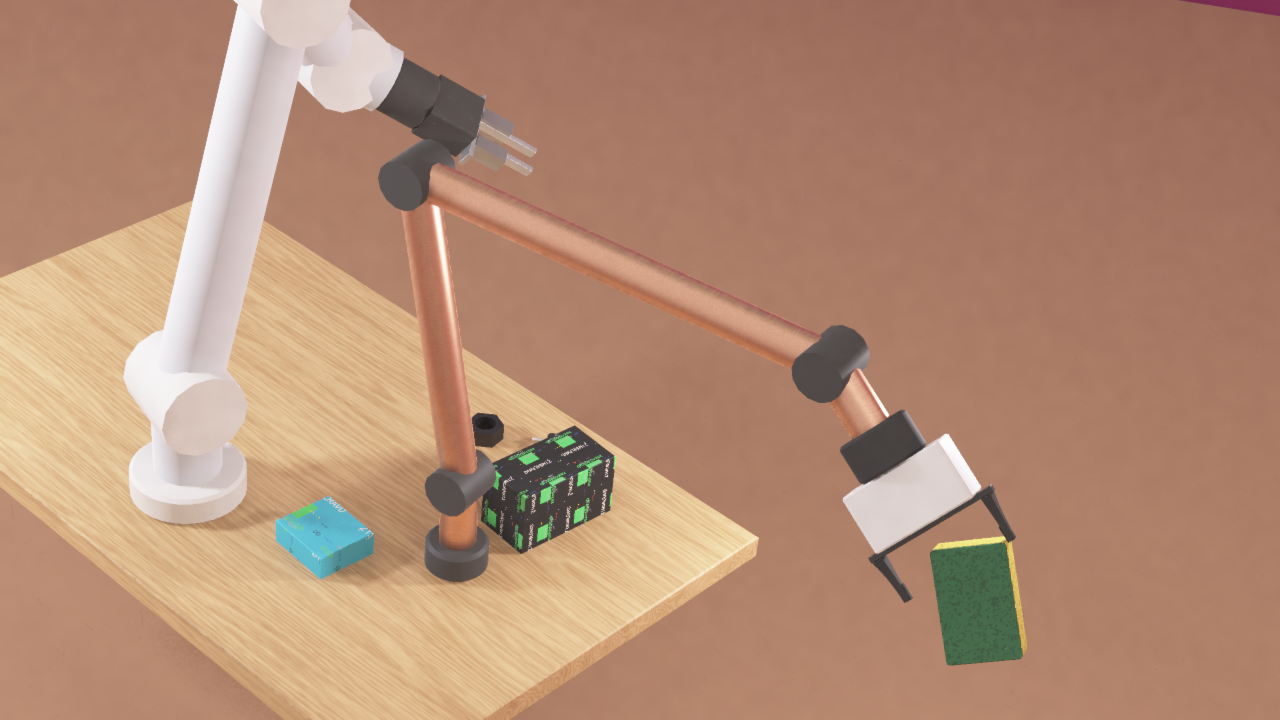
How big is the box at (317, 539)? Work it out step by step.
True size: about 7.8 cm
Opposite edges: (291, 553), (357, 520)
Apparent size = sqrt((357 - 291)^2 + (553 - 520)^2) = 74 px
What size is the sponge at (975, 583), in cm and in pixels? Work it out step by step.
True size: about 11.3 cm
Opposite edges: (969, 540), (987, 661)
Apparent size = sqrt((987 - 969)^2 + (661 - 540)^2) = 122 px
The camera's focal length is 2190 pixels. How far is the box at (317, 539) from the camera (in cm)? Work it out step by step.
Depth = focal length * true size / apparent size = 2190 * 7.8 / 74 = 230.8 cm
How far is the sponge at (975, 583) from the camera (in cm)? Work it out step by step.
Depth = focal length * true size / apparent size = 2190 * 11.3 / 122 = 202.8 cm
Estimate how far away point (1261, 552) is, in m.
3.549
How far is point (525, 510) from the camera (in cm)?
236.8
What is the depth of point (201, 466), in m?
2.385
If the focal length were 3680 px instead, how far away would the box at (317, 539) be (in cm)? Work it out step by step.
Depth = focal length * true size / apparent size = 3680 * 7.8 / 74 = 387.9 cm
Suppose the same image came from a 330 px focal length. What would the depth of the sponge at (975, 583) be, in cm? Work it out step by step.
Depth = focal length * true size / apparent size = 330 * 11.3 / 122 = 30.6 cm
